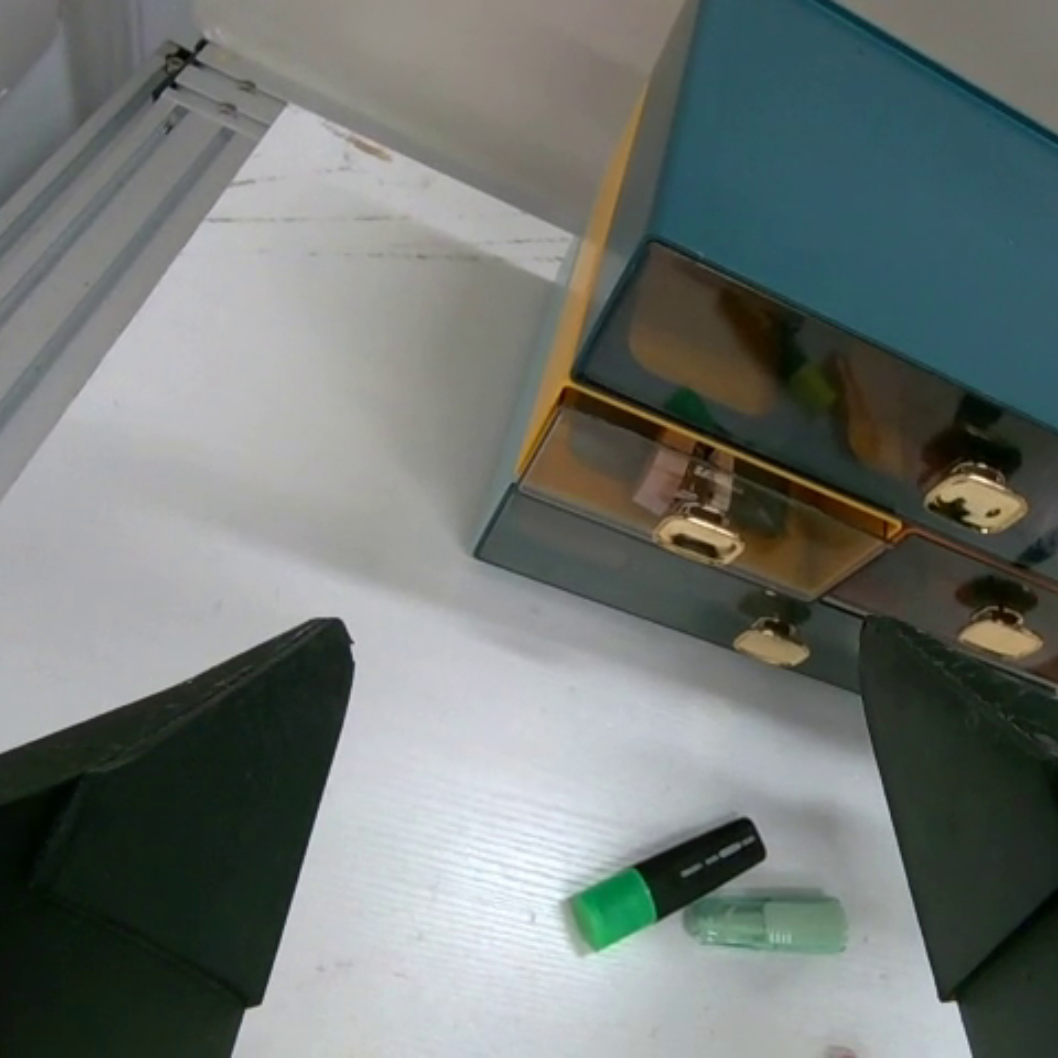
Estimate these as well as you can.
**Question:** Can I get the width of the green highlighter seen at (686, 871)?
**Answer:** About 2.6 centimetres, judging by the image.

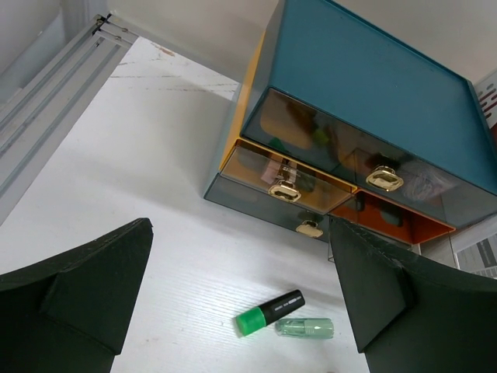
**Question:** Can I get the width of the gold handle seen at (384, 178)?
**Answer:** About 2.6 centimetres, judging by the image.

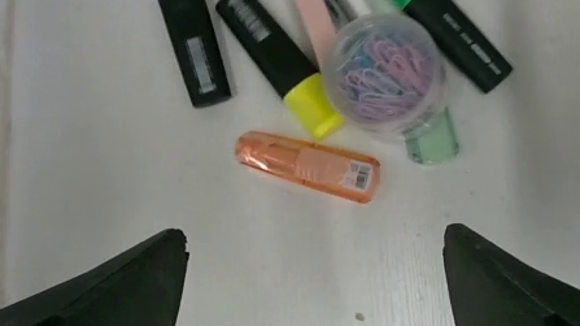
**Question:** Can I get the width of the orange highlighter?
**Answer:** About 2.5 centimetres, judging by the image.

